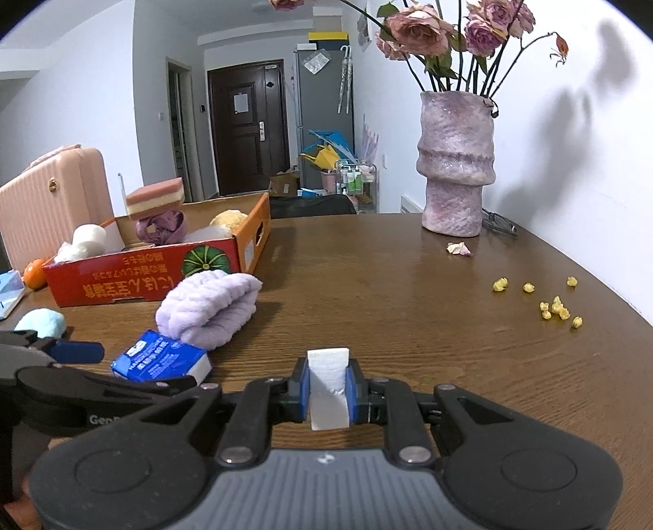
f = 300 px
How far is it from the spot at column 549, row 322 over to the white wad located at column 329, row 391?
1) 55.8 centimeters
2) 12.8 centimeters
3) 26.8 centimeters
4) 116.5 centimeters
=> 3)
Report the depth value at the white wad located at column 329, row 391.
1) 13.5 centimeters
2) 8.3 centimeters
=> 1)
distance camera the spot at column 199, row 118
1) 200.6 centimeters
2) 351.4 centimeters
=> 2)
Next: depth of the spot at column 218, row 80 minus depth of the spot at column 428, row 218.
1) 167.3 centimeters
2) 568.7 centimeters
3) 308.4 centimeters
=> 3)
